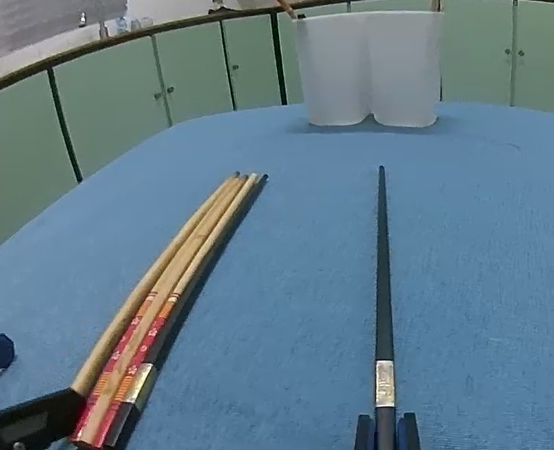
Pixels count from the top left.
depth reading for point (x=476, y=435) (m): 0.106
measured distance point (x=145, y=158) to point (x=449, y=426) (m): 0.471
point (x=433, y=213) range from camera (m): 0.235
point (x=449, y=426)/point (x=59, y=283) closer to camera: point (x=449, y=426)
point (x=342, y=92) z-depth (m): 0.426
